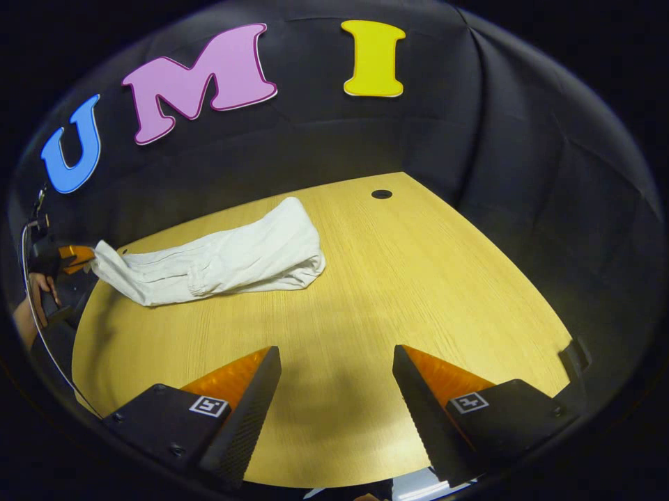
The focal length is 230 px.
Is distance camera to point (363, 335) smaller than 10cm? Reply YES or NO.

NO

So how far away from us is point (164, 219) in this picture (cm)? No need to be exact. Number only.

57

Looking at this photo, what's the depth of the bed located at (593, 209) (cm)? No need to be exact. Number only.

can't see any bed

